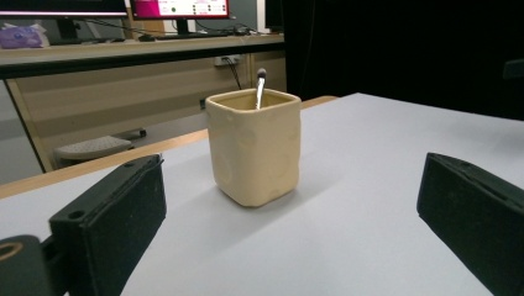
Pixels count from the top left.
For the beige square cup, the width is 0.095 m.
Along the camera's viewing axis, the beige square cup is 0.245 m out.
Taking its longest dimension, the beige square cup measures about 0.138 m.
